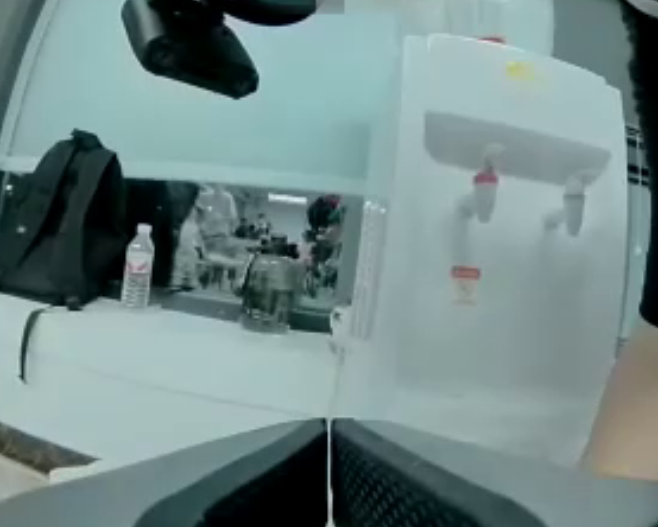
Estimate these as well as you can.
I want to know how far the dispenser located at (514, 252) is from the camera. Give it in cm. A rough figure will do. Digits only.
41
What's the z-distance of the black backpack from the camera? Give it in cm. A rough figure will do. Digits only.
81
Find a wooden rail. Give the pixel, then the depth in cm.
can't see any wooden rail
